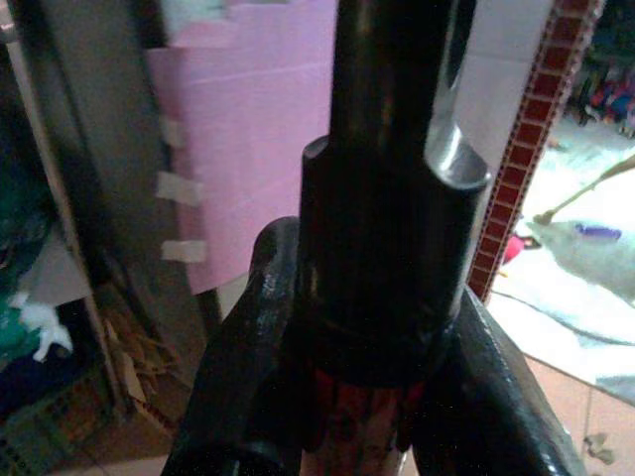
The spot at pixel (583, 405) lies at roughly 0.917 m from the camera.
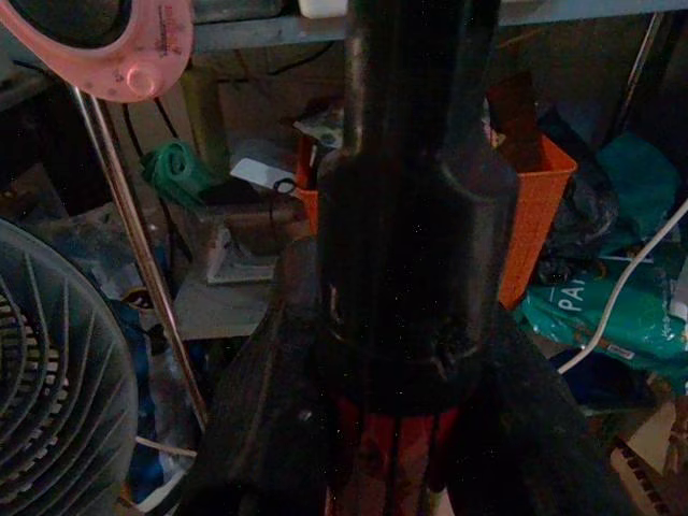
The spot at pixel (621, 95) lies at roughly 0.727 m from the camera.
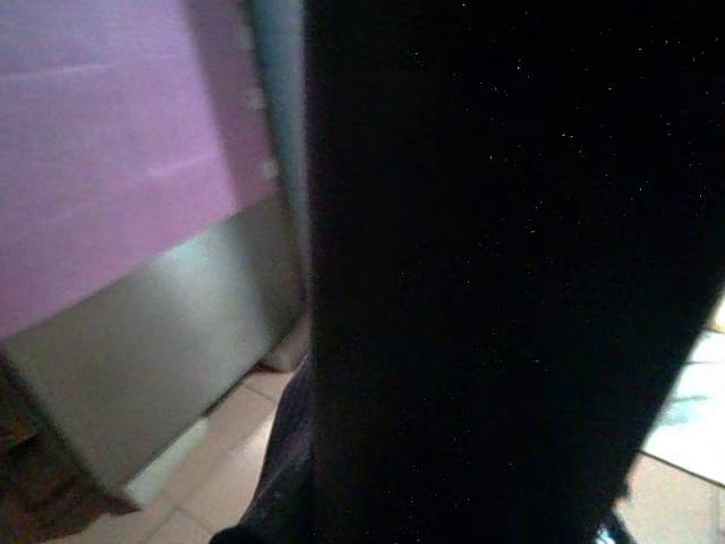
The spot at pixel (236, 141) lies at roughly 0.831 m from the camera.
